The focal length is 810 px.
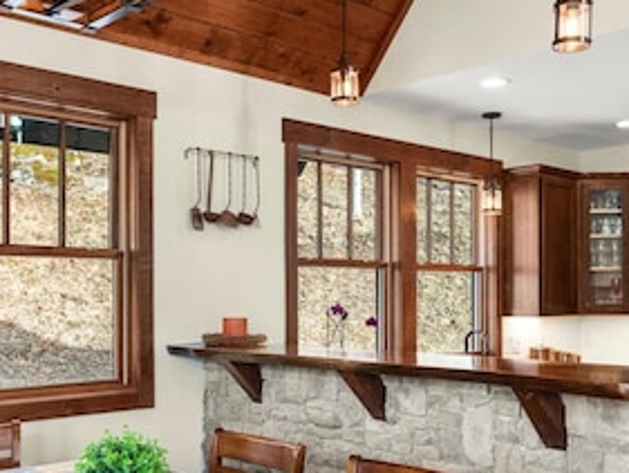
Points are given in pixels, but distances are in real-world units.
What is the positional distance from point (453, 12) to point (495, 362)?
2.23 metres

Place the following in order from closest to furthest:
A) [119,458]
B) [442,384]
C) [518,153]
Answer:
1. [119,458]
2. [442,384]
3. [518,153]

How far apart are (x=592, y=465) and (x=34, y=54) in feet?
9.21

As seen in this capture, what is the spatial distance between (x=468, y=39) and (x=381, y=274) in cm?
157

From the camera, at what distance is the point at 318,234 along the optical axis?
487 centimetres

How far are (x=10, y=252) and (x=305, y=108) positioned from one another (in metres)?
1.89

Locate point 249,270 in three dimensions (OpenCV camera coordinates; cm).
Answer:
(-35, 19, 438)

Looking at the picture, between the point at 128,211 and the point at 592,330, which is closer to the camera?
the point at 128,211

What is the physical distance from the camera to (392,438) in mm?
3060

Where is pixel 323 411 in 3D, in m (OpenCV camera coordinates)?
(0.04, 0.74, 3.38)

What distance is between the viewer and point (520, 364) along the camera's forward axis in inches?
113

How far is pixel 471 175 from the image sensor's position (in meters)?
5.78

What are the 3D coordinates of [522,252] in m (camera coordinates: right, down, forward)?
(1.52, 0.13, 6.01)

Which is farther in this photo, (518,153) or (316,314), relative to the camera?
(518,153)

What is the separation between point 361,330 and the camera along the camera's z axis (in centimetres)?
508

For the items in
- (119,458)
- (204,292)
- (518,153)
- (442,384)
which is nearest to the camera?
(119,458)

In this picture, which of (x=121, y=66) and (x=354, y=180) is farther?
(x=354, y=180)

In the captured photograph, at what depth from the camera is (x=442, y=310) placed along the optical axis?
5.67 meters

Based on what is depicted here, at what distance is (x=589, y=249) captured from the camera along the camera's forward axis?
20.7ft

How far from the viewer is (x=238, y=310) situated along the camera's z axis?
4.31 m

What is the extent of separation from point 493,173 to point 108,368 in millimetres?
3235

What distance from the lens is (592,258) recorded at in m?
6.32

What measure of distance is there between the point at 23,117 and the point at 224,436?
1.80 metres
